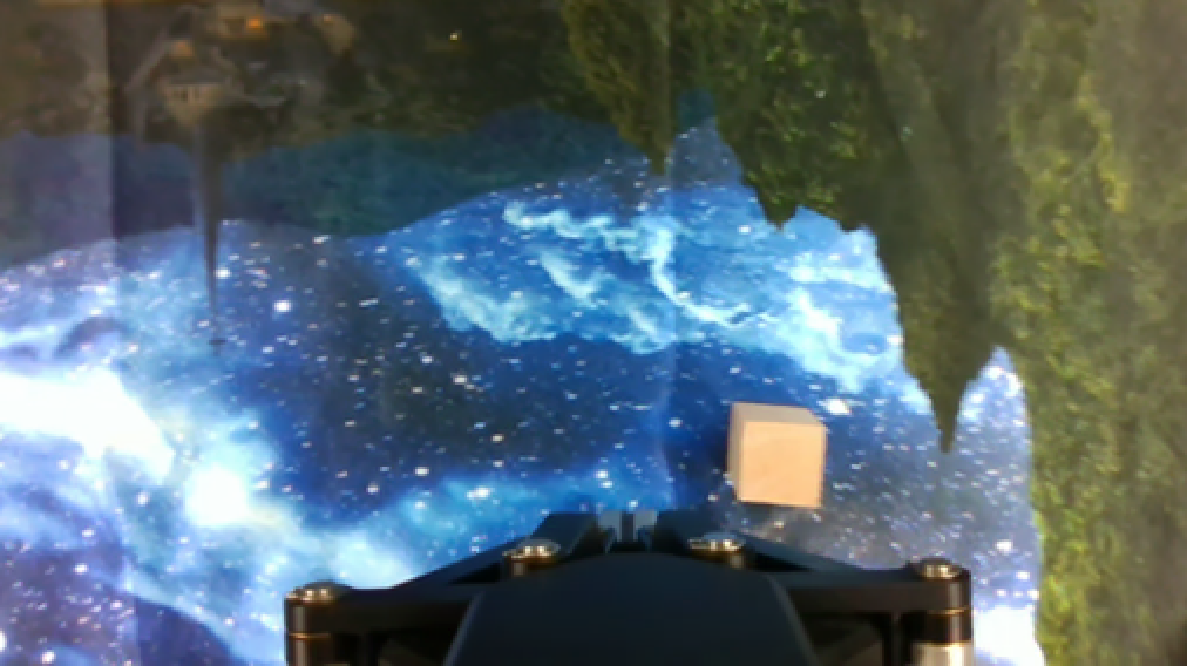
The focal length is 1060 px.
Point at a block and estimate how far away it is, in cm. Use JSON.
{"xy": [775, 467], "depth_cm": 37.8}
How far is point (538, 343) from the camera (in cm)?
40.1
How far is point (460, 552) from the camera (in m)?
0.41
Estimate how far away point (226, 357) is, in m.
0.40
